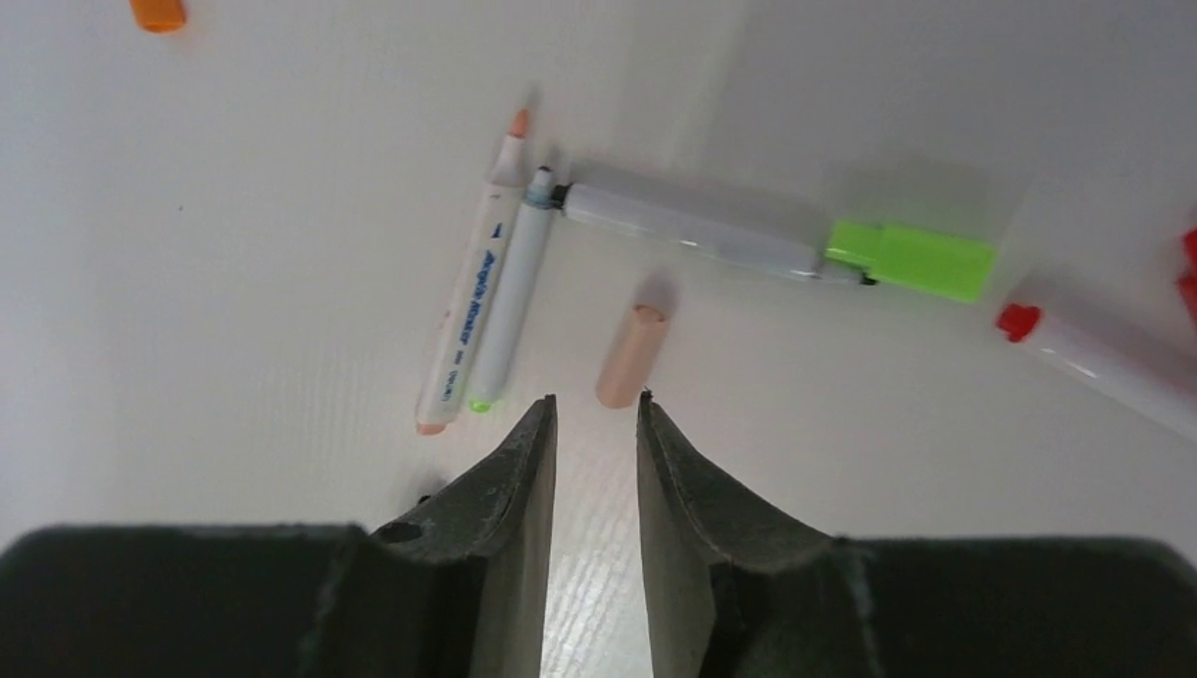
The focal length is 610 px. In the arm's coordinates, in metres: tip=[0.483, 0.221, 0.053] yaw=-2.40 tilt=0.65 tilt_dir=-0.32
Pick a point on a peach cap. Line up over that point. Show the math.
Peach cap: at (630, 356)
Spot straight below the gripper: (636, 363)
Error right in the picture ~ -0.001 m
Error up in the picture ~ 0.002 m
Picture right, in the arm's axes = (cos(yaw), sin(yaw)) = (cos(-2.40), sin(-2.40)) = (-0.737, -0.675)
Picture up, in the arm's axes = (-sin(yaw), cos(yaw)) = (0.675, -0.737)
Move = error right * picture right + error up * picture up = -0.001 * (-0.737, -0.675) + 0.002 * (0.675, -0.737) = (0.002, -0.001) m
New position = tip + move = (0.483, 0.221) + (0.002, -0.001) = (0.485, 0.220) m
Length of the move = sqrt(0.002**2 + (-0.001)**2) = 0.002 m
Lined up before the move (within 0.02 m)? 0.002 < 0.02, so yes
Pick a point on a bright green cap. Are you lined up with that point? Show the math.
Bright green cap: at (918, 262)
Spot straight below the gripper: (636, 363)
Error right in the picture ~ 0.069 m
Error up in the picture ~ 0.036 m
Picture right, in the arm's axes = (cos(yaw), sin(yaw)) = (cos(-2.40), sin(-2.40)) = (-0.737, -0.675)
Picture up, in the arm's axes = (-sin(yaw), cos(yaw)) = (0.675, -0.737)
Move = error right * picture right + error up * picture up = 0.069 * (-0.737, -0.675) + 0.036 * (0.675, -0.737) = (-0.027, -0.073) m
New position = tip + move = (0.483, 0.221) + (-0.027, -0.073) = (0.456, 0.148) m
Length of the move = sqrt((-0.027)**2 + (-0.073)**2) = 0.078 m
Lined up (within 0.02 m)? 0.078 >= 0.02, so no
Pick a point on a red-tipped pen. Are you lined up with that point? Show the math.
Red-tipped pen: at (1108, 360)
Spot straight below the gripper: (636, 363)
Error right in the picture ~ 0.113 m
Error up in the picture ~ 0.016 m
Picture right, in the arm's axes = (cos(yaw), sin(yaw)) = (cos(-2.40), sin(-2.40)) = (-0.737, -0.675)
Picture up, in the arm's axes = (-sin(yaw), cos(yaw)) = (0.675, -0.737)
Move = error right * picture right + error up * picture up = 0.113 * (-0.737, -0.675) + 0.016 * (0.675, -0.737) = (-0.072, -0.088) m
New position = tip + move = (0.483, 0.221) + (-0.072, -0.088) = (0.411, 0.133) m
Length of the move = sqrt((-0.072)**2 + (-0.088)**2) = 0.114 m
Lined up (within 0.02 m)? 0.114 >= 0.02, so no
